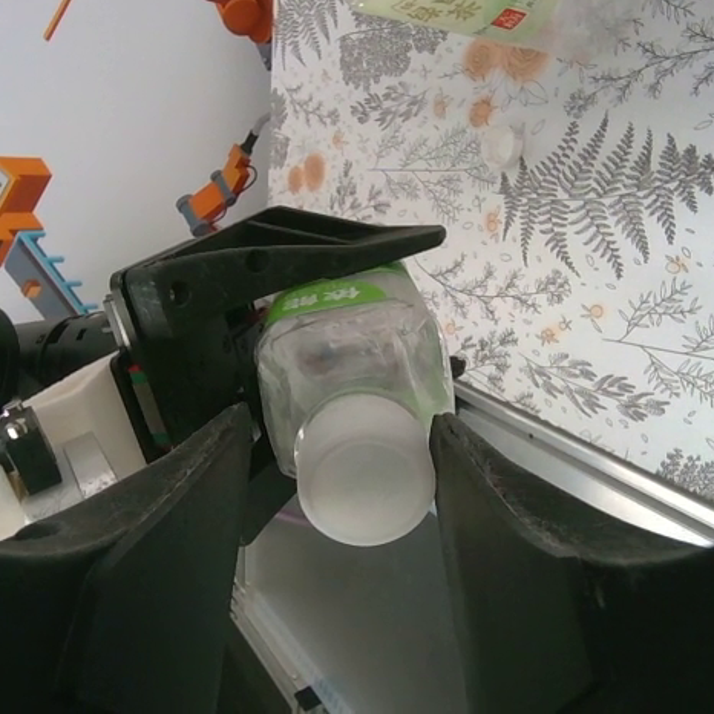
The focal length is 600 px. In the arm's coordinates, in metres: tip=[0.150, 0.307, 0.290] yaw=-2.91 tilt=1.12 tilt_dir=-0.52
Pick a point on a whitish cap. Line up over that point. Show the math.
Whitish cap: at (366, 475)
Spot straight below the gripper: (339, 421)
Gap right in the image: about 0.018 m
Gap up in the image: about -0.006 m
Image right, in the arm's axes = (cos(yaw), sin(yaw)) = (cos(-2.91), sin(-2.91)) = (-0.973, -0.230)
Image up, in the arm's axes = (-sin(yaw), cos(yaw)) = (0.230, -0.973)
Move = gap right * image right + gap up * image up = 0.018 * (-0.973, -0.230) + (-0.006) * (0.230, -0.973) = (-0.019, 0.002) m
Target = tip + move = (0.150, 0.307) + (-0.019, 0.002) = (0.131, 0.309) m
Distance to move = sqrt((-0.019)^2 + 0.002^2) = 0.019 m
Lined up before the move (within 0.02 m)? 0.019 < 0.02, so yes
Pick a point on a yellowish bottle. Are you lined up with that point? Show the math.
Yellowish bottle: at (466, 2)
Spot straight below the gripper: (339, 421)
Gap right in the image: about -0.109 m (measured in the arm's xy plane; from this camera angle, the point appears right of the landing spot)
Gap up in the image: about 0.150 m
Image right, in the arm's axes = (cos(yaw), sin(yaw)) = (cos(-2.91), sin(-2.91)) = (-0.973, -0.230)
Image up, in the arm's axes = (-sin(yaw), cos(yaw)) = (0.230, -0.973)
Move = gap right * image right + gap up * image up = -0.109 * (-0.973, -0.230) + 0.150 * (0.230, -0.973) = (0.141, -0.121) m
Target = tip + move = (0.150, 0.307) + (0.141, -0.121) = (0.291, 0.186) m
Distance to move = sqrt(0.141^2 + (-0.121)^2) = 0.186 m
Lined up (within 0.02 m)? 0.186 >= 0.02, so no
